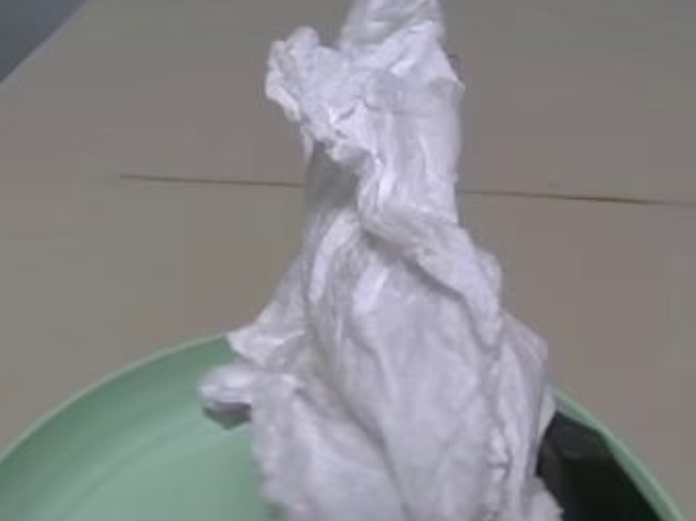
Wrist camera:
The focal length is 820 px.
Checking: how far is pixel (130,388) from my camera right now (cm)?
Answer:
23.7
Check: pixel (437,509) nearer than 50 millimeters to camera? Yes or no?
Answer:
no
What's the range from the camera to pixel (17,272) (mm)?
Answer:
344
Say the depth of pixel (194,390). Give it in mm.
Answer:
244
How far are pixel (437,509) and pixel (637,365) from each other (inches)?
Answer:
8.6
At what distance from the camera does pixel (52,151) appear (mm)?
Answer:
430
